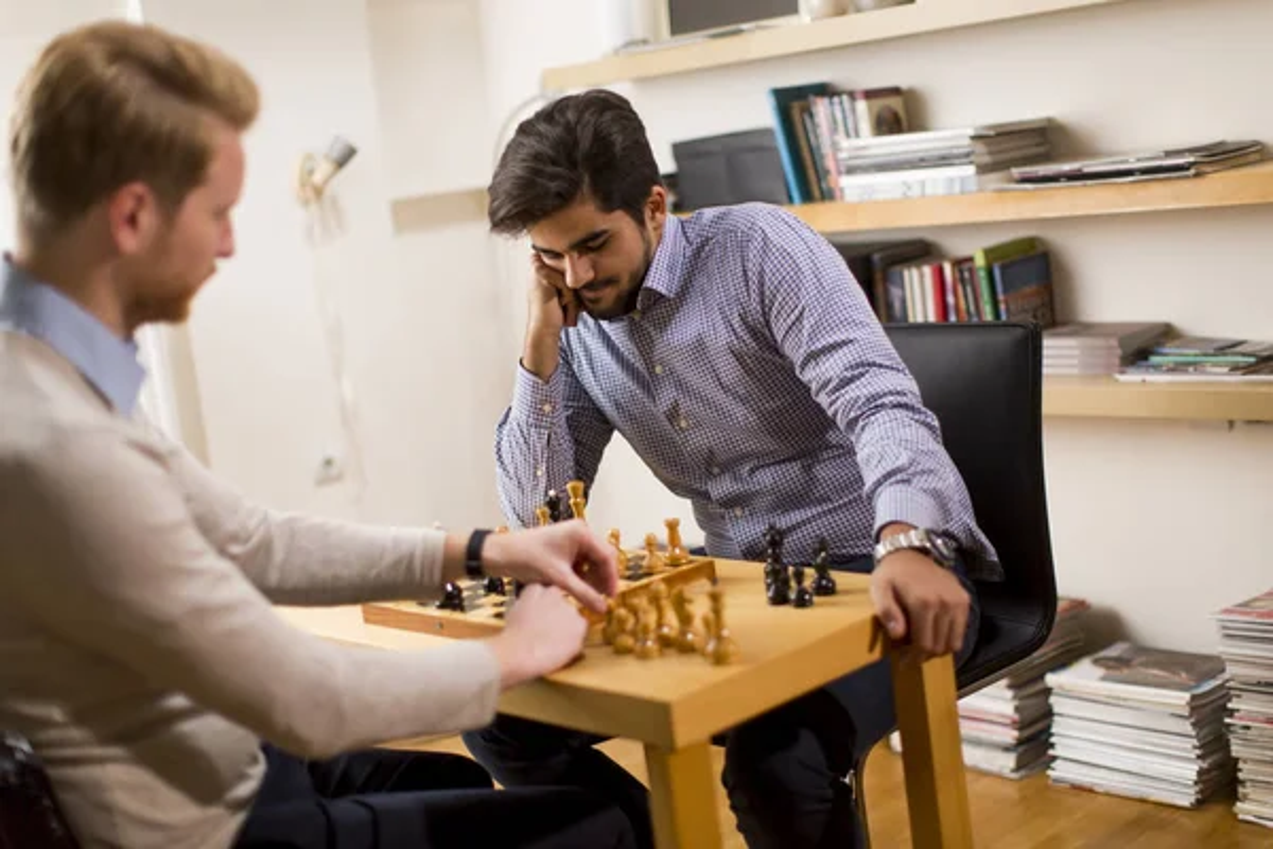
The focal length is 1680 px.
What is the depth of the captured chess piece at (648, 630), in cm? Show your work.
Edge pixels: (647, 602), (647, 659)
Physical size ≈ 5.9 cm
Apparent size = 659 - 602 = 57 px
Distance from the camera = focal length * physical size / apparent size = 1680 * 5.9 / 57 = 173.9 cm
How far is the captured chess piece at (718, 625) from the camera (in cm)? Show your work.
Edge pixels: (714, 584), (718, 665)
Physical size ≈ 8.0 cm
Apparent size = sqrt((718 - 714)^2 + (665 - 584)^2) = 81 px
Distance from the camera = focal length * physical size / apparent size = 1680 * 8.0 / 81 = 165.9 cm
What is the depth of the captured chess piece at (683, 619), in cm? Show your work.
Edge pixels: (681, 586), (688, 652)
Physical size ≈ 6.8 cm
Apparent size = sqrt((688 - 681)^2 + (652 - 586)^2) = 66 px
Distance from the camera = focal length * physical size / apparent size = 1680 * 6.8 / 66 = 173.1 cm
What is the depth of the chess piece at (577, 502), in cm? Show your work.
Edge pixels: (574, 480), (579, 519)
Physical size ≈ 5.2 cm
Apparent size = sqrt((579 - 574)^2 + (519 - 480)^2) = 39 px
Distance from the camera = focal length * physical size / apparent size = 1680 * 5.2 / 39 = 224.0 cm
